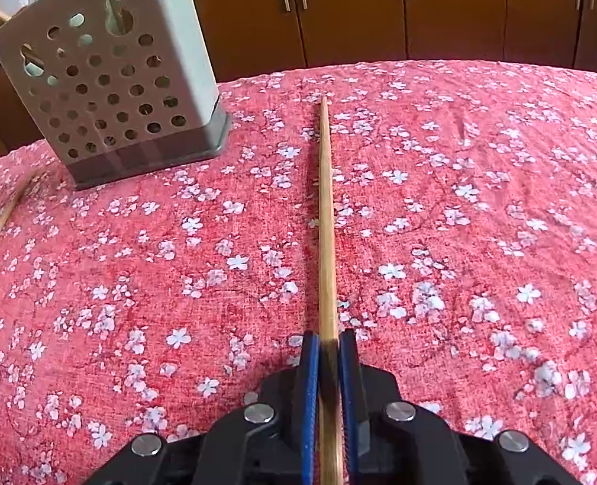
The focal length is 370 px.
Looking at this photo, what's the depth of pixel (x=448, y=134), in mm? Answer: around 205 millimetres
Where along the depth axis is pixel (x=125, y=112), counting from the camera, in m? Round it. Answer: around 0.20 metres
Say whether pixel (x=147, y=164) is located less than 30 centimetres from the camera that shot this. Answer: yes
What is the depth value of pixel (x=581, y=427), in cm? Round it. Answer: around 9 centimetres
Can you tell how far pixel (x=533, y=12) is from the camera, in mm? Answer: around 981 millimetres
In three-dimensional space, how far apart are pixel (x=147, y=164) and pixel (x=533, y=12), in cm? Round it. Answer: around 150 centimetres
